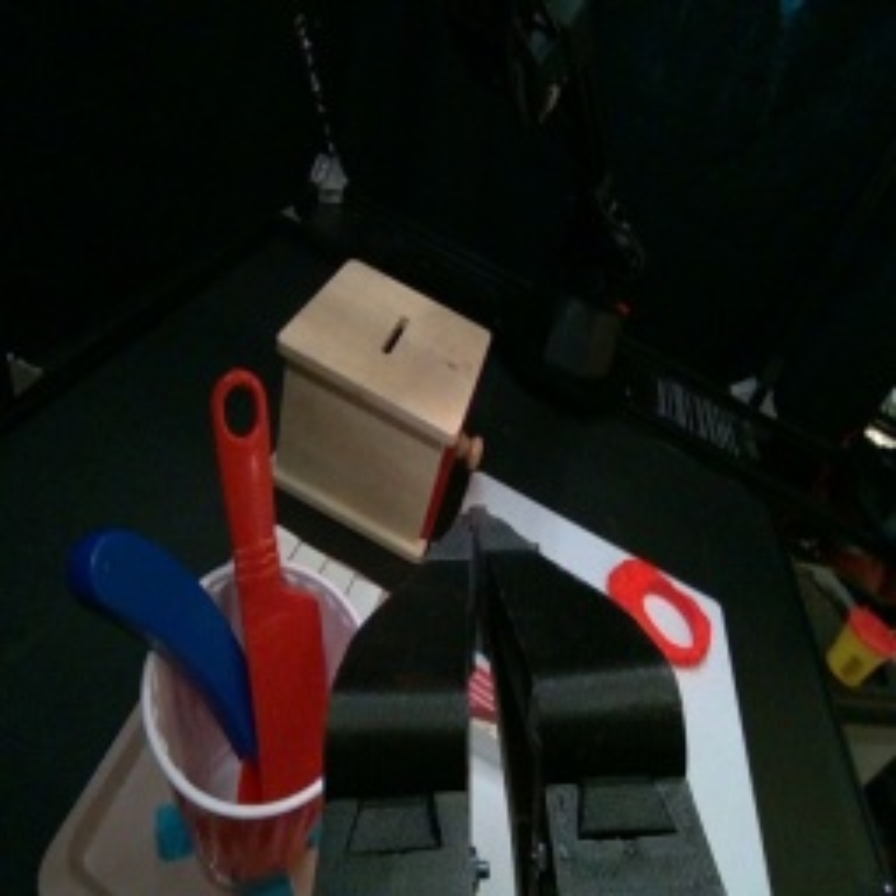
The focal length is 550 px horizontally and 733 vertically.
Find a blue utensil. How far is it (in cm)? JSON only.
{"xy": [120, 575], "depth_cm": 20.1}
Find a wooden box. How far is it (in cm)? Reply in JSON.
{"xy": [379, 379], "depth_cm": 42.6}
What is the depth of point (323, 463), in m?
0.460
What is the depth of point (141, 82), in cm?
50.8
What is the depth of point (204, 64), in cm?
58.2
